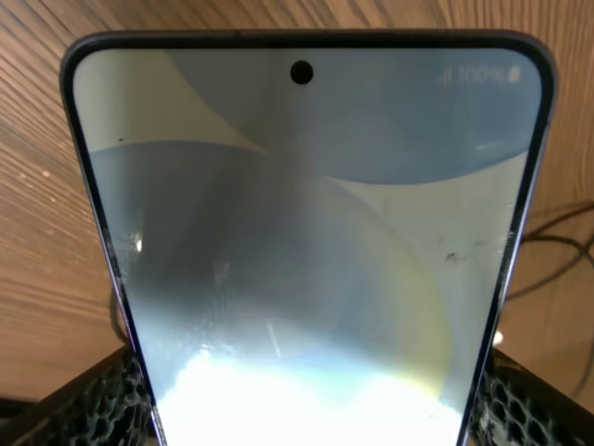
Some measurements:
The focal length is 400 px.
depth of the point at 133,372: 3 in
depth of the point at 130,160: 3 in
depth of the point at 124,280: 3 in
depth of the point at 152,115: 3 in
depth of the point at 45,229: 9 in
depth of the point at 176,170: 3 in
